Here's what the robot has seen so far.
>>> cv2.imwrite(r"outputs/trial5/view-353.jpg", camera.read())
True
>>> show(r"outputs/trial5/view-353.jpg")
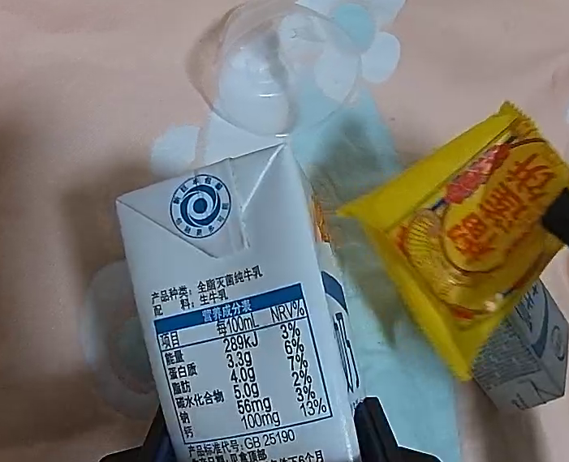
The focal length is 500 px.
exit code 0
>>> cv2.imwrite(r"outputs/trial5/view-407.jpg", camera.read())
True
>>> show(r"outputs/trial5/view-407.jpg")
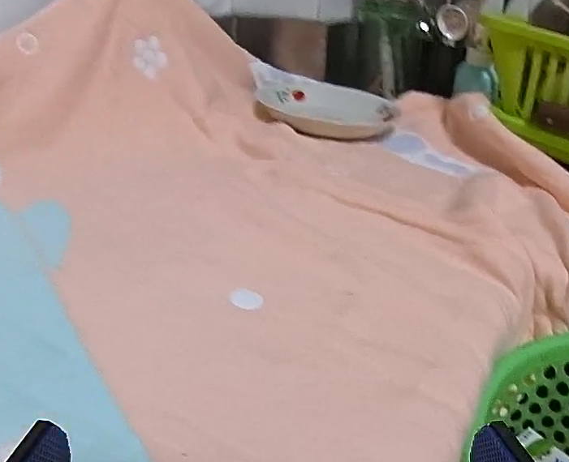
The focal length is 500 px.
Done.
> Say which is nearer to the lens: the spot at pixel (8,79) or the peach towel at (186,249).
The peach towel at (186,249) is closer to the camera.
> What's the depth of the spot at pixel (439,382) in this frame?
26.0 cm, roughly.
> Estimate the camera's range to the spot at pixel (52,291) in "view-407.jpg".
It's about 31.6 cm away.
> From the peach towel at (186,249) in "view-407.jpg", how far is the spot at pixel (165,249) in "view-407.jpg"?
About 1.6 cm.
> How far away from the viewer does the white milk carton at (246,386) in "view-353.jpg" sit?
It's roughly 9.2 cm from the lens.
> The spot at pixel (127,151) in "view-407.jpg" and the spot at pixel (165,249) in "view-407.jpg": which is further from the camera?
That would be the spot at pixel (127,151) in "view-407.jpg".
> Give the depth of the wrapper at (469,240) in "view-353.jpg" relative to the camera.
It's about 19.0 cm away.
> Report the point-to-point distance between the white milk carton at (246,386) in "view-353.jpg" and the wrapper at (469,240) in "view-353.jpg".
Roughly 13.0 cm in a straight line.
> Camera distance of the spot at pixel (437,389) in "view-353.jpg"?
It's 22.9 cm away.
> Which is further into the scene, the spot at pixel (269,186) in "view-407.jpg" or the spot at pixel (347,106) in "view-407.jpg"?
The spot at pixel (347,106) in "view-407.jpg" lies farther out.
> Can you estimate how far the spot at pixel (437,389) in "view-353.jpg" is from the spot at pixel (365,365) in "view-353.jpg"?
It comes to 5.1 cm.
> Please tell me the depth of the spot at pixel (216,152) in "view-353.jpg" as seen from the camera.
Somewhere near 20.9 cm.
